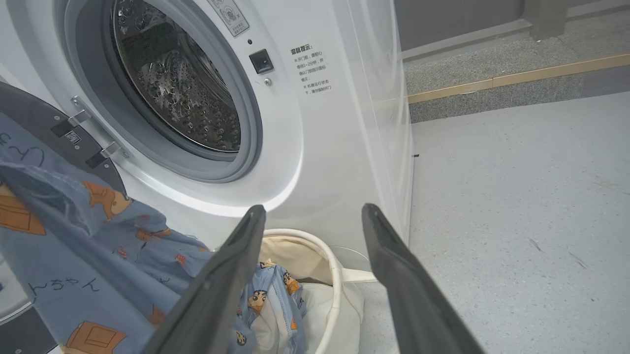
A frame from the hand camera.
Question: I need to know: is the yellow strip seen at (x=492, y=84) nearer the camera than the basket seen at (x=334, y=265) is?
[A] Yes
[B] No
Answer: [B]

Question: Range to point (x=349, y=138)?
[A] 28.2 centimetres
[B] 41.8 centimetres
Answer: [A]

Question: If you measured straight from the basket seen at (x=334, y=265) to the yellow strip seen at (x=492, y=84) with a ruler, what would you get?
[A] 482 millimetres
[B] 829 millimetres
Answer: [B]

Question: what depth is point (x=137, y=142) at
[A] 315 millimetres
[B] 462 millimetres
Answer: [B]

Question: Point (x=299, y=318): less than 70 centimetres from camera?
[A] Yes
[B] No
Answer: [A]

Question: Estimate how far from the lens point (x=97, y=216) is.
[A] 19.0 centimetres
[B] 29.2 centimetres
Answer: [A]

